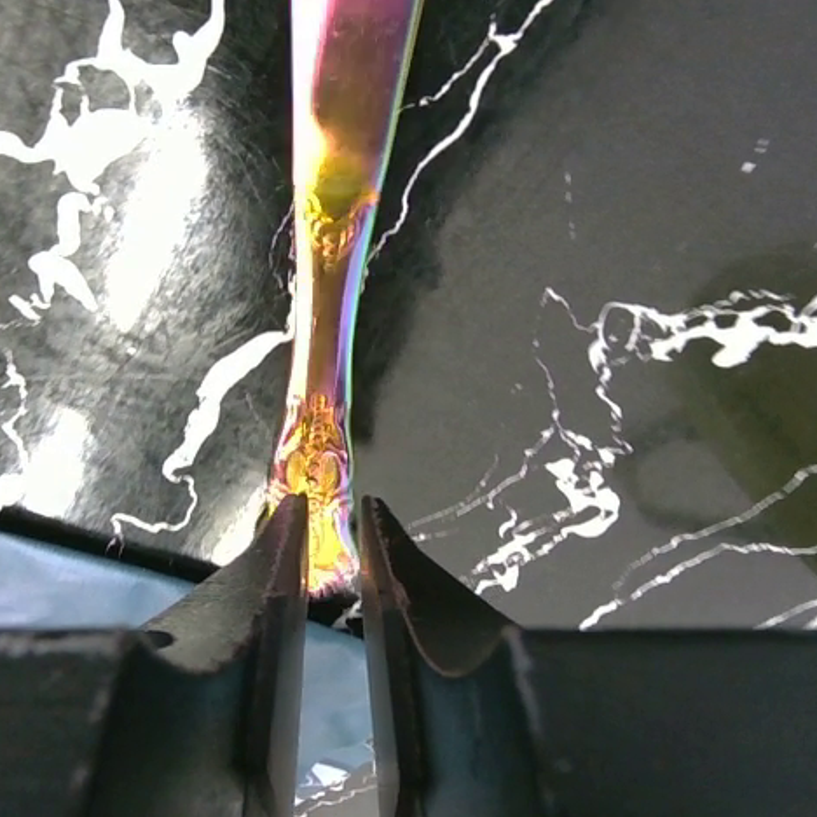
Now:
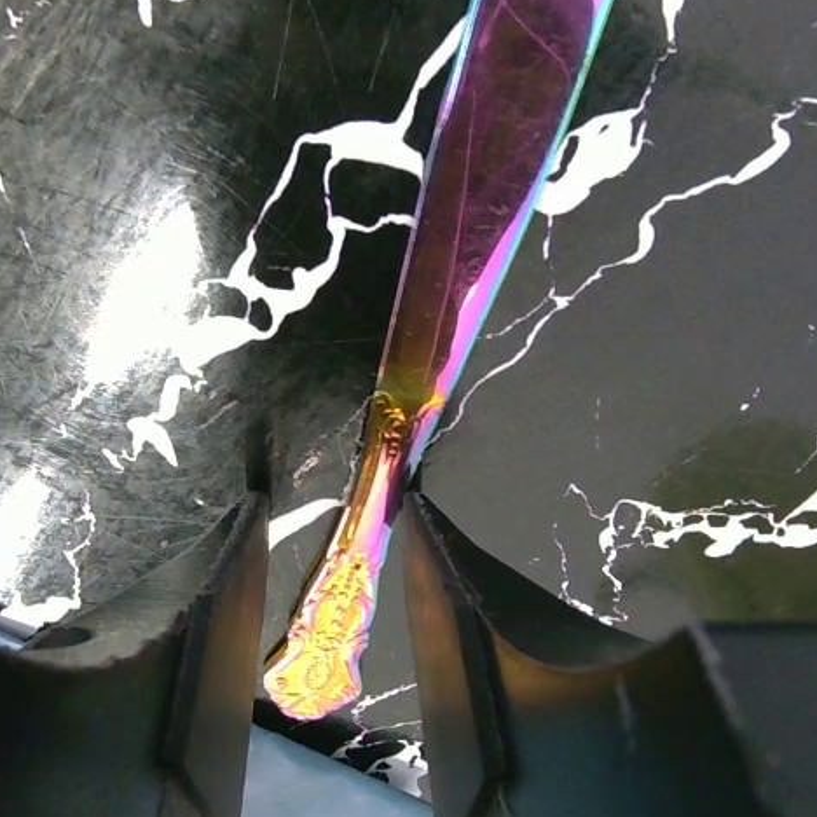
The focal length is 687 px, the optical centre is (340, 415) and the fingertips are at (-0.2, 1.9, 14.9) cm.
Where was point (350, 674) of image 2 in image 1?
[340, 539]
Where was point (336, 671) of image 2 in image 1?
[324, 536]
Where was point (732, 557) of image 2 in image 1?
[746, 366]
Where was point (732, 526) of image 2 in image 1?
[743, 325]
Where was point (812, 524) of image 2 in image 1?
out of view
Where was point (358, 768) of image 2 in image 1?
[358, 636]
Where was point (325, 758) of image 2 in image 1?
[326, 629]
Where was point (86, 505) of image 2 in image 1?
[10, 367]
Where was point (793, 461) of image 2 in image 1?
[812, 235]
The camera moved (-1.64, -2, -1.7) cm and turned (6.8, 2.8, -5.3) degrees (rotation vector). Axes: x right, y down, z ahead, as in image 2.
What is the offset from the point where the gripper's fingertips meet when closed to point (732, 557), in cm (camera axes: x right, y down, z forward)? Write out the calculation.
Match in image 1: (746, 366)
Lens distortion: small
Without the rotation = (746, 366) rotated by (-6.8, -2.8, 5.3) degrees = (702, 483)
Shift in y = 483 − 557 = -74 px
Pixels from centre = 483 − 415 = 68 px
Depth = (focal length × move down − pixels from centre × move ahead) ÷ shift = (687 × (-2) − 68 × (-1.7)) ÷ (-74) = (-1374 − (-115.6)) ÷ (-74) = -1258.4 ÷ (-74) = 17.0 cm
Right of the camera ≈ 9.9 cm
Down from the camera ≈ 3.5 cm
Offset = (right, down, depth) − fingertips = (9.9, 3.5, 17.0) − (-0.2, 1.9, 14.9) = (10.1, 1.6, 2.1) cm
Is that point where the fingertips would close? no
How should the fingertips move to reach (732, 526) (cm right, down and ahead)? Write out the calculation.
Match in image 1: (743, 325)
Lens distortion: small
Without the rotation = (743, 325) rotated by (-6.8, -2.8, 5.3) degrees = (700, 443)
Shift in y = 443 − 526 = -83 px
Pixels from centre = 443 − 415 = 28 px
Depth = (focal length × move down − pixels from centre × move ahead) ÷ shift = (687 × (-2) − 28 × (-1.7)) ÷ (-83) = (-1374 − (-47.6)) ÷ (-83) = -1326.4 ÷ (-83) = 16.0 cm
Right of the camera = (x − centre x) × depth ÷ focal length = (732 − 340) × 16.0 ÷ 687 = 9.1 cm
Down from the camera = (y − centre y) × depth ÷ focal length = (526 − 415) × 16.0 ÷ 687 = 2.6 cm
Offset = (right, down, depth) − fingertips = (9.1, 2.6, 16.0) − (-0.2, 1.9, 14.9) = (9.3, 0.7, 1.1) cm
Is that point where the fingertips would close? no
